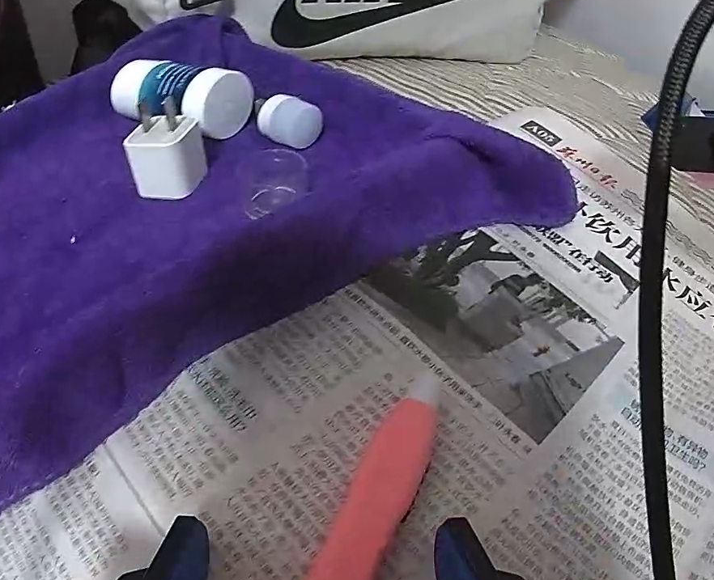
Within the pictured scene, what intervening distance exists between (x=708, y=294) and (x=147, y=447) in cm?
23.0

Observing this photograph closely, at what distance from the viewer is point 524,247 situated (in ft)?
0.637

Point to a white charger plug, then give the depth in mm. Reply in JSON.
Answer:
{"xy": [166, 159], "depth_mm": 188}

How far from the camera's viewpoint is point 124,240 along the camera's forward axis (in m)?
0.184

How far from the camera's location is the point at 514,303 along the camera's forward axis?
6.83 inches

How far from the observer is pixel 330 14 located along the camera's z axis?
286mm

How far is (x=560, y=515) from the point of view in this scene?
120 mm

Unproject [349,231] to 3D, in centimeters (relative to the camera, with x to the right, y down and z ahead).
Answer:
(-0.2, -1.9, 15.9)

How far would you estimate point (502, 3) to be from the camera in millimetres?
304

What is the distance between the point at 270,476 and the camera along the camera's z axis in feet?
0.414

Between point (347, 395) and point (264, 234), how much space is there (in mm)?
53

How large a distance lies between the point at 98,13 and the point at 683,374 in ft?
1.483

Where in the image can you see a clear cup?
[278,184]

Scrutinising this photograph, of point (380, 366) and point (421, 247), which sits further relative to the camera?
point (421, 247)

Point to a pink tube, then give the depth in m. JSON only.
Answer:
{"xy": [371, 511], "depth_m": 0.110}

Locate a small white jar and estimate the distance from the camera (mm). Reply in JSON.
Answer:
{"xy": [290, 120], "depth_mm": 217}

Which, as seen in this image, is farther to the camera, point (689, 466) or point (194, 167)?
point (194, 167)

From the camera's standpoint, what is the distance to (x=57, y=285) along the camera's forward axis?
16.8 centimetres

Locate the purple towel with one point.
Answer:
(47, 325)

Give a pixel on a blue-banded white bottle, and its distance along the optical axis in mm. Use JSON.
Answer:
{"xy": [180, 95], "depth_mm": 216}

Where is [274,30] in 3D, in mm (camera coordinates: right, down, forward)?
(-48, -171, 287)

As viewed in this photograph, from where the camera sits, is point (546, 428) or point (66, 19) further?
point (66, 19)

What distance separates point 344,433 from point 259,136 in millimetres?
161
